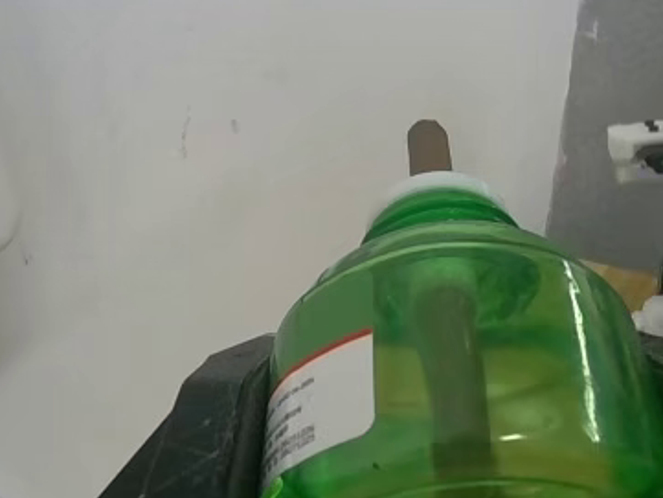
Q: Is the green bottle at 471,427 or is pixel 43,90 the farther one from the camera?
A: Pixel 43,90 sits farther back.
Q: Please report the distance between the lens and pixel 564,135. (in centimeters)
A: 73.4 cm.
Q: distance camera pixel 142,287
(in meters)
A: Estimated at 0.283 m.
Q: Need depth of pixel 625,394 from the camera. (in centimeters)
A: Somewhere near 6.6 cm.
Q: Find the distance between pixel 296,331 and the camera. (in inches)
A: Pixel 296,331 sits about 3.1 in away.
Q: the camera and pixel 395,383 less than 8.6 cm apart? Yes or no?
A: yes
